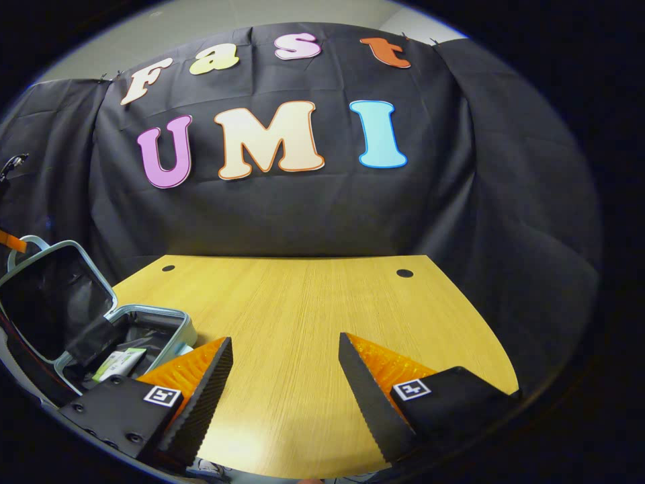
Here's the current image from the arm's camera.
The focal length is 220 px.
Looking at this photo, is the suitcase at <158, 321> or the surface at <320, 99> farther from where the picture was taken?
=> The surface at <320, 99>.
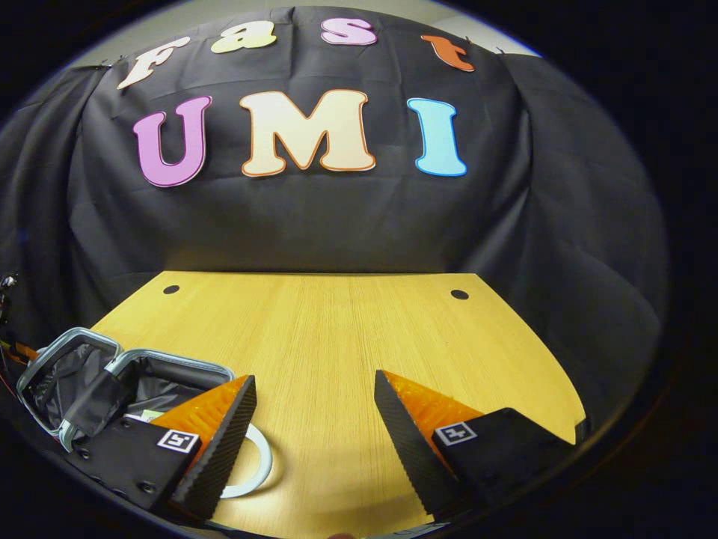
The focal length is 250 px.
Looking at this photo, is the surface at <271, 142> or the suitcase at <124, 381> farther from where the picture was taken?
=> The surface at <271, 142>.
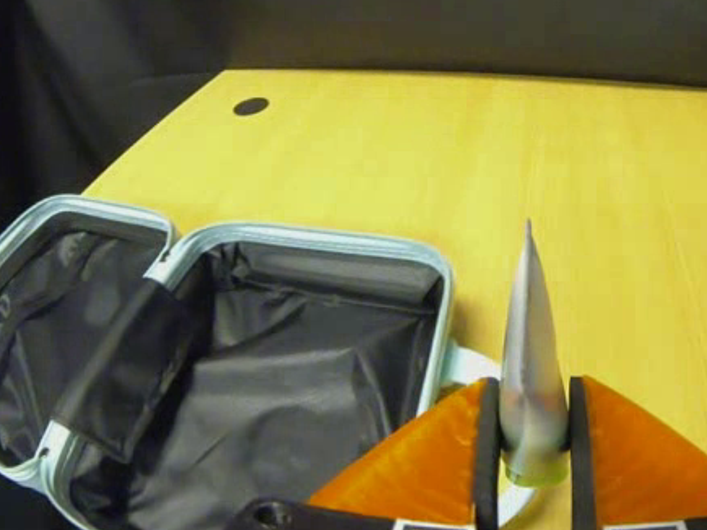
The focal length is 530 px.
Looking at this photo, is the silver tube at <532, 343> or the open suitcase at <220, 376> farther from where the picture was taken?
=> The open suitcase.
